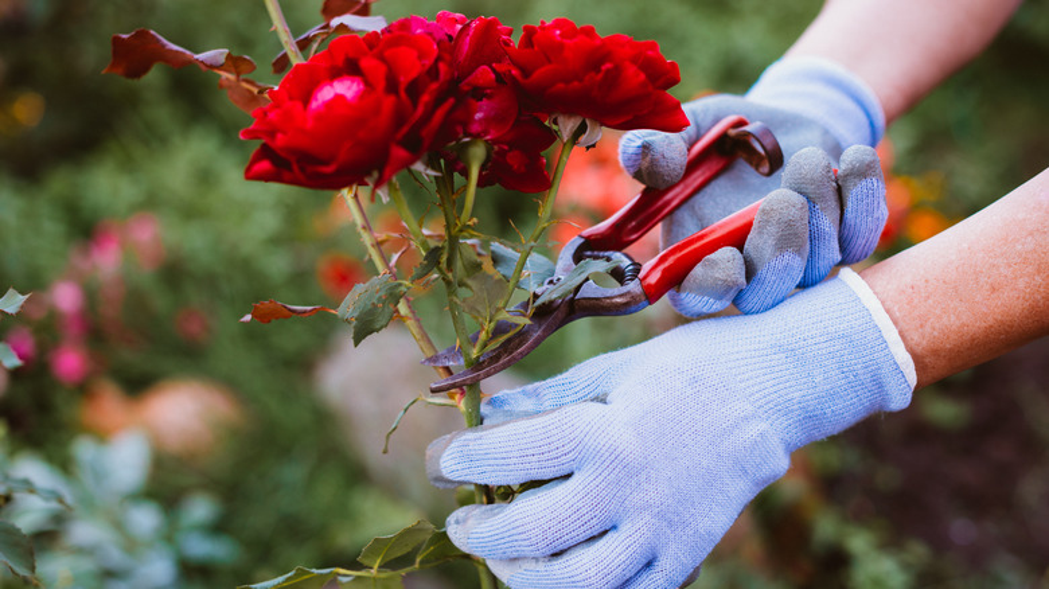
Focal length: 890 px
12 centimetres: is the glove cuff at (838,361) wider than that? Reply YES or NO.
NO
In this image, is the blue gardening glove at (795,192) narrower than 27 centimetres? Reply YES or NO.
YES
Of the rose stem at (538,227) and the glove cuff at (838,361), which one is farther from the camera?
the glove cuff
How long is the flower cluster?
16.4 centimetres
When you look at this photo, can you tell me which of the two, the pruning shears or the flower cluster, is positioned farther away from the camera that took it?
the pruning shears
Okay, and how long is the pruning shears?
21.2 centimetres
